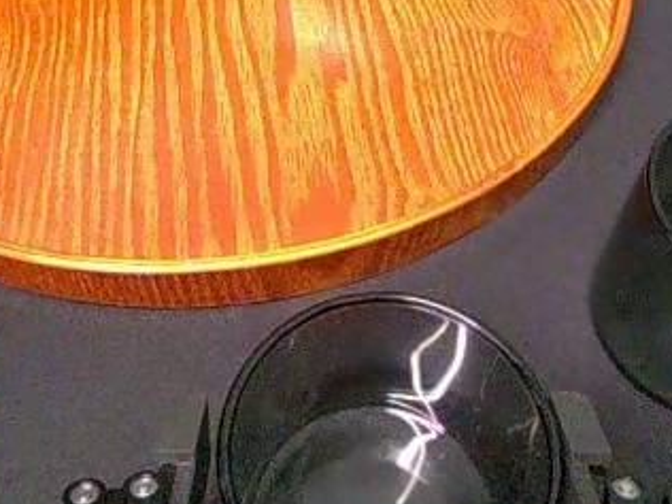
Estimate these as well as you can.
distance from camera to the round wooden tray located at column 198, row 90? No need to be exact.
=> around 29 centimeters
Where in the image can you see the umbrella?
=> not visible
